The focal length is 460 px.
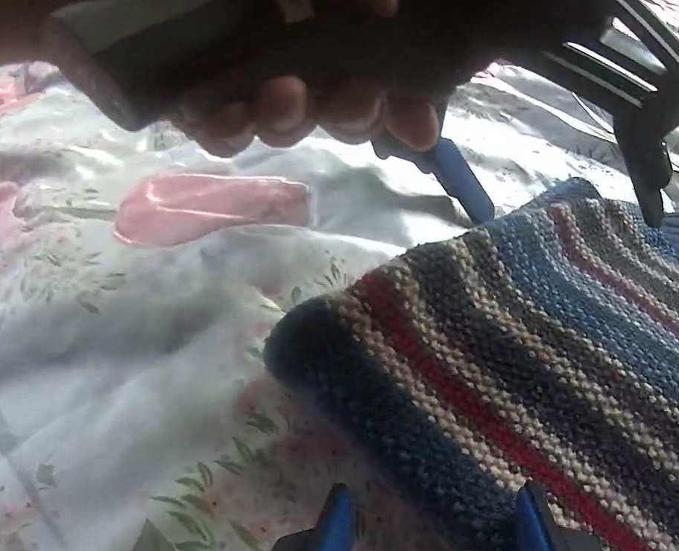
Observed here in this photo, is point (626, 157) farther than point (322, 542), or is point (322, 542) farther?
point (626, 157)

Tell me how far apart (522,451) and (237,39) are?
144 mm

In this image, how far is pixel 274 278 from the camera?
0.193m

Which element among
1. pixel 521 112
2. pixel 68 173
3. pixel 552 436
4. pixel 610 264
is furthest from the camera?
pixel 521 112

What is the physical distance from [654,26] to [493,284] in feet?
0.387

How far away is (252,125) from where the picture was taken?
4.78 inches

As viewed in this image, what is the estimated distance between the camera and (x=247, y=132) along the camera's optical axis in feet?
0.405

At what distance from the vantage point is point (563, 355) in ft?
0.487

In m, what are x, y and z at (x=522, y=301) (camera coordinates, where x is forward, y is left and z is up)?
(0.171, -0.072, -0.009)

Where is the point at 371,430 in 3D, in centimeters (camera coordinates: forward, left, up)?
(13.7, -0.9, -4.8)

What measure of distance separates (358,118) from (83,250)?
14.4 cm

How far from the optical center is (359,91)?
0.420ft

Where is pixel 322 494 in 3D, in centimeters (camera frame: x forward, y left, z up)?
(13.6, 0.7, -6.9)

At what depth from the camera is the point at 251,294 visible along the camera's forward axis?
186 mm

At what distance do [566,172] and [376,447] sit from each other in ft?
0.827

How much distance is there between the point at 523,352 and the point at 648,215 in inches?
3.30

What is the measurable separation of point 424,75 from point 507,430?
117 millimetres

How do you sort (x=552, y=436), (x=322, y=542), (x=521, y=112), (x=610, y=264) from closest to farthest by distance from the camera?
1. (x=322, y=542)
2. (x=552, y=436)
3. (x=610, y=264)
4. (x=521, y=112)

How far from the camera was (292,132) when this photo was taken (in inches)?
5.11

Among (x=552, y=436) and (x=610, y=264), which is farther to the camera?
(x=610, y=264)

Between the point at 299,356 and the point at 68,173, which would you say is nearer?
the point at 299,356

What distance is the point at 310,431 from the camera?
15.1cm

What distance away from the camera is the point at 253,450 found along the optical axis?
14.5cm
